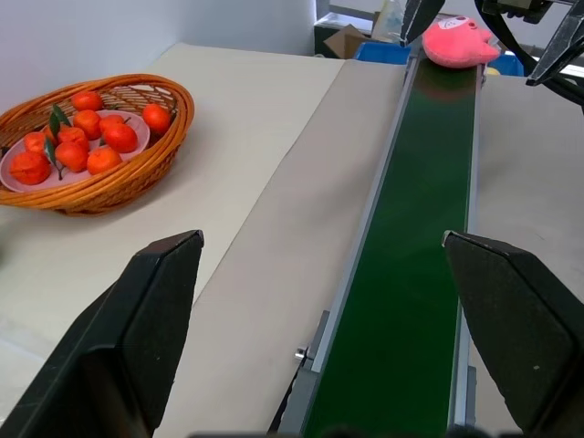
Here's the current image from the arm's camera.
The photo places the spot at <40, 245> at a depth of 39.3 cm.
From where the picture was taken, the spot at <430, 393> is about 20.3 cm away.
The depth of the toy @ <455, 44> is 46.4 cm.
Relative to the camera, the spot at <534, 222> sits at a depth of 37.0 cm.
